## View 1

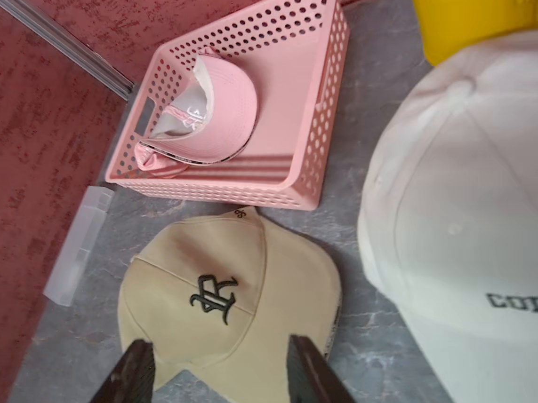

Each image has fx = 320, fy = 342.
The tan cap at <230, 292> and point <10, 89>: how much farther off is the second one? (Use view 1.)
That's about 24.5 centimetres.
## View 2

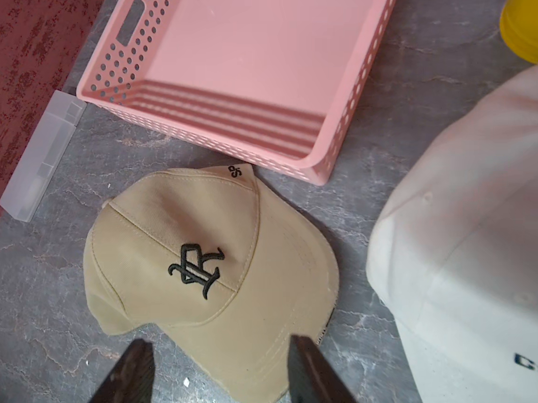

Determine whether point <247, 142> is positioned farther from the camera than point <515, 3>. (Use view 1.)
Yes.
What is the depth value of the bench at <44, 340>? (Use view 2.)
The camera is 39.9 centimetres from the bench at <44, 340>.
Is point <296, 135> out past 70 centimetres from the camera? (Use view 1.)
No.
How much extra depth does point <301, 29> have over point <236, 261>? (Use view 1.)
Roughly 10.0 centimetres farther from the camera.
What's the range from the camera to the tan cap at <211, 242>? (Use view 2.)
Around 28.3 centimetres.
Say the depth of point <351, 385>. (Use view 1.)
Roughly 29.3 centimetres.
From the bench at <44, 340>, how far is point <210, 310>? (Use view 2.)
Roughly 29.0 centimetres in a straight line.
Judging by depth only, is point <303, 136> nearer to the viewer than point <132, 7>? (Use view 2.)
Yes.
